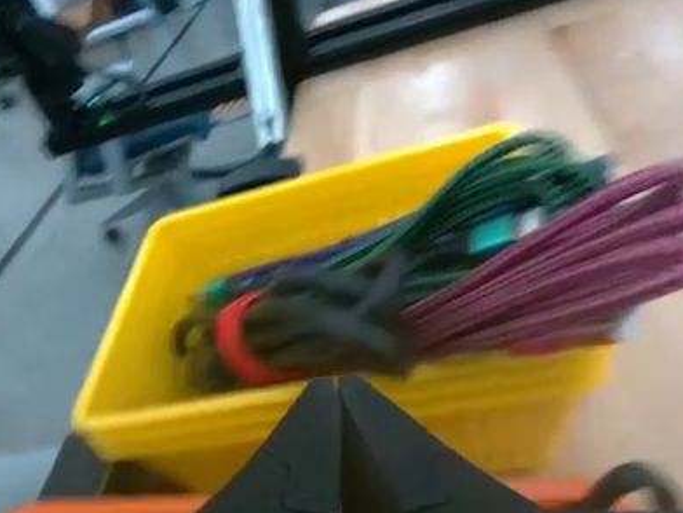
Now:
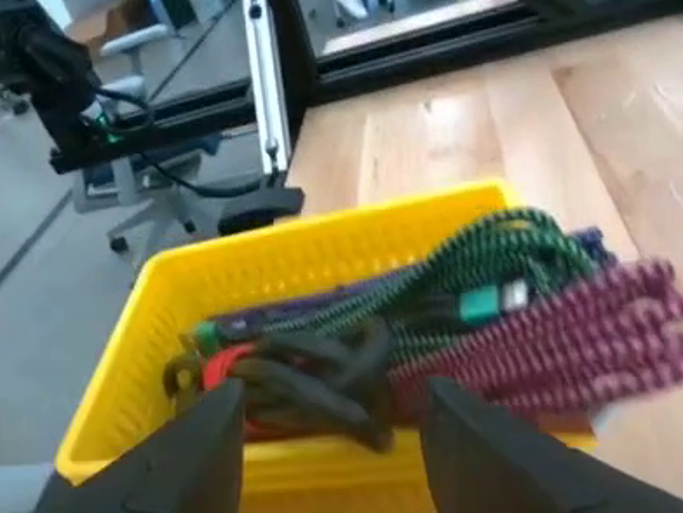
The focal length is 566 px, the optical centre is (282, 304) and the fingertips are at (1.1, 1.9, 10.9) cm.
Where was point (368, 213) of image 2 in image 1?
[373, 164]
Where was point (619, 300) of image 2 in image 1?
[634, 209]
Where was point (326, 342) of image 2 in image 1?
[341, 276]
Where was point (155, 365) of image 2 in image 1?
[164, 328]
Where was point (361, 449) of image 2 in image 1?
[382, 378]
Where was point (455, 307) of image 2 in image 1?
[465, 244]
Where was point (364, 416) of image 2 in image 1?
[388, 340]
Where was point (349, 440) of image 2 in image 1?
[370, 372]
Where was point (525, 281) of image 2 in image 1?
[538, 208]
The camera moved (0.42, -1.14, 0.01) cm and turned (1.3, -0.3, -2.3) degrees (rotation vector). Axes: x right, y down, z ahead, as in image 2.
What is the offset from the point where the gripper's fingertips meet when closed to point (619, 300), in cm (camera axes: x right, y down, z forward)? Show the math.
Same point in image 1: (634, 209)
Lens distortion: small
With the camera's turn undone = (634, 209) rotated by (-1.3, 0.3, 2.3) degrees = (640, 236)
Disparity in y = 236 - 300 = -64 px
Pixels from centre = 236 - 304 = -68 px
Depth = (focal length · move down - pixels from centre · move ahead) / disparity = (566 · (-1.14) - (-68) · 0.01) / (-64) = (-645.24 - (-0.68)) / (-64) = -644.56 / (-64) = 10.1 cm
Right of the camera = (x - centre x) · depth / focal length = (619 - 282) · 10.1 / 566 = 6.0 cm
Down from the camera = (y - centre y) · depth / focal length = (300 - 304) · 10.1 / 566 = -0.1 cm
Offset = (right, down, depth) - fingertips = (6.0, -0.1, 10.1) - (1.1, 1.9, 10.9) = (4.9, -2.0, -0.8) cm
Would the fingertips close on that exact spot? no
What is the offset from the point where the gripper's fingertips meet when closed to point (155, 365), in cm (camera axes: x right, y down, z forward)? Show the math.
Same point in image 1: (164, 328)
Lens distortion: small
With the camera's turn undone = (164, 328) rotated by (-1.3, 0.3, 2.3) degrees = (166, 336)
Disparity in y = 336 - 365 = -29 px
Pixels from centre = 336 - 304 = 32 px
Depth = (focal length · move down - pixels from centre · move ahead) / disparity = (566 · (-1.14) - 32 · 0.01) / (-29) = (-645.24 - 0.32) / (-29) = -645.56 / (-29) = 22.3 cm
Right of the camera = (x - centre x) · depth / focal length = (155 - 282) · 22.3 / 566 = -5.0 cm
Down from the camera = (y - centre y) · depth / focal length = (365 - 304) · 22.3 / 566 = 2.4 cm
Offset = (right, down, depth) - fingertips = (-5.0, 2.4, 22.3) - (1.1, 1.9, 10.9) = (-6.1, 0.5, 11.4) cm
Would the fingertips close on that exact spot? no
